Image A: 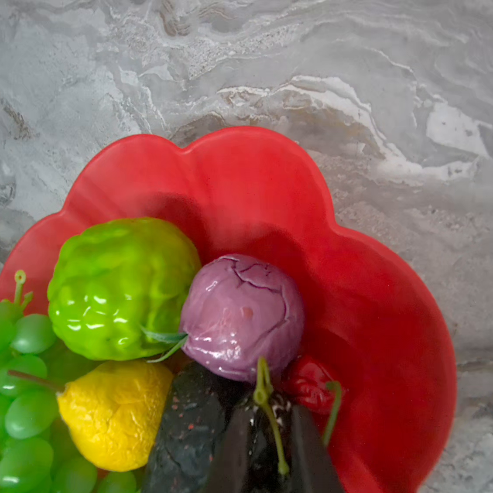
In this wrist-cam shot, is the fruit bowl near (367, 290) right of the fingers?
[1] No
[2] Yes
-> 2
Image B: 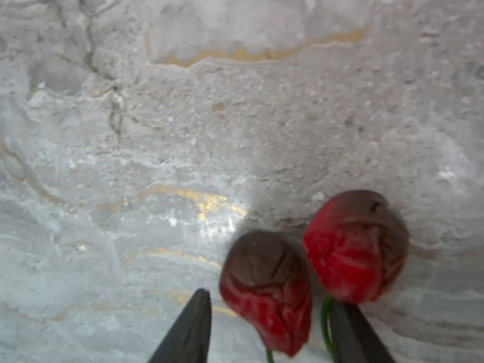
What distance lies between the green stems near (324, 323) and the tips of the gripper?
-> 2.2 cm
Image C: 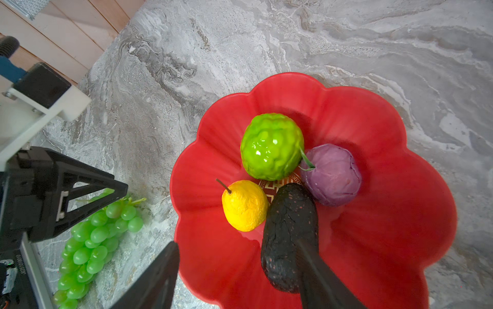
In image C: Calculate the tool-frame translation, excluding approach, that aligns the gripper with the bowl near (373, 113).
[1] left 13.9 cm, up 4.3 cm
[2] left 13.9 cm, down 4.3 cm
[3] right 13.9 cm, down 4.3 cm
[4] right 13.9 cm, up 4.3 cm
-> 4
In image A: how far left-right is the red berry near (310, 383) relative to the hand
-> right 2.0 cm
